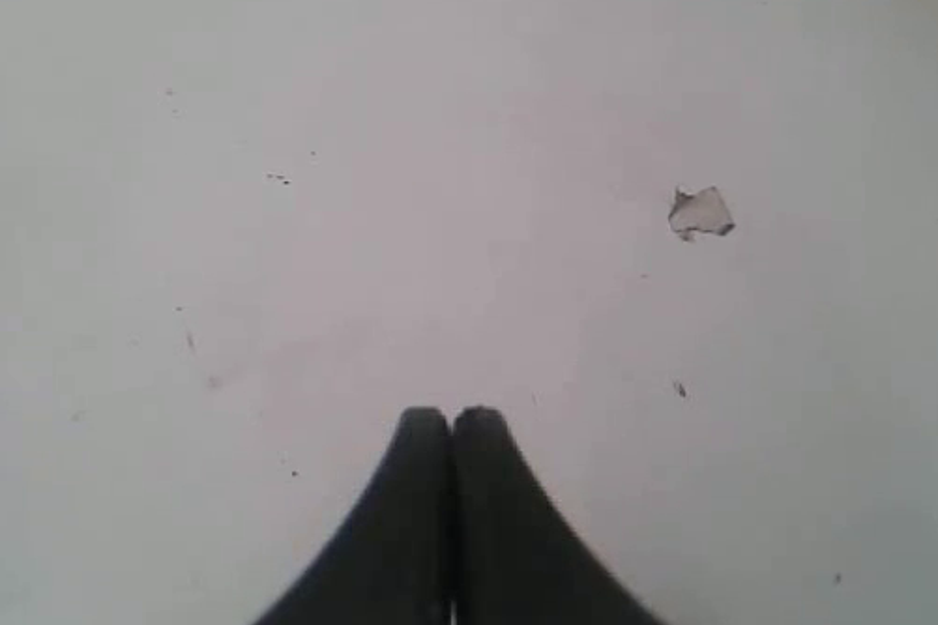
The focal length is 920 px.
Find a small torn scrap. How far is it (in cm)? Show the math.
Position in the image: (697, 214)
Edges: (668, 216), (728, 212)
Apparent span = √((728 − 668)² + (216 − 212)²) = 60 px
Real span ≈ 2.0 cm
Distance = focal length × real span ÷ apparent span = 920 × 2.0 ÷ 60 = 30.7 cm
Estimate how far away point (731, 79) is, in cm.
34.8
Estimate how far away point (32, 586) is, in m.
0.226
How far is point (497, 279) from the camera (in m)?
0.285
